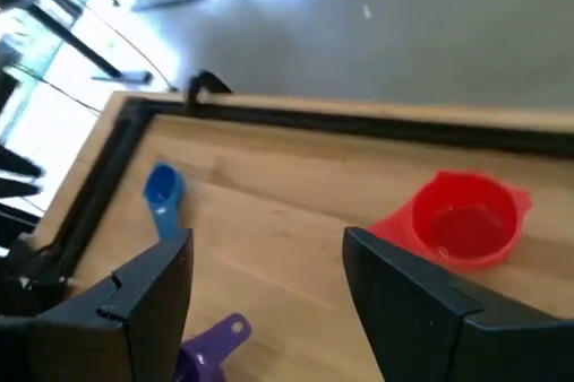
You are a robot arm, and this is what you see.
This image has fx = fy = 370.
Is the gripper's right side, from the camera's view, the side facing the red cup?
yes
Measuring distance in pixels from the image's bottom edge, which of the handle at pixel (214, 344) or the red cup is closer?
the handle
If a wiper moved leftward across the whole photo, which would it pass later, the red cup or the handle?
the handle
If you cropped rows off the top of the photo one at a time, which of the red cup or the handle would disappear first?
the red cup
